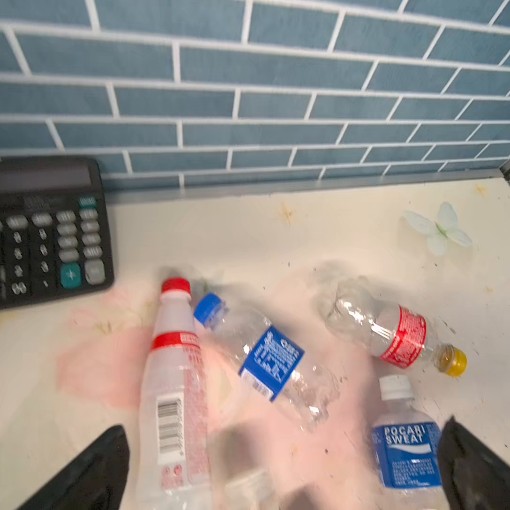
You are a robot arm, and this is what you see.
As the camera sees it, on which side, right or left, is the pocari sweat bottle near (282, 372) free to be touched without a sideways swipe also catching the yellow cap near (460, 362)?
left
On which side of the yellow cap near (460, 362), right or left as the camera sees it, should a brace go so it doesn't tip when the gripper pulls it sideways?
left
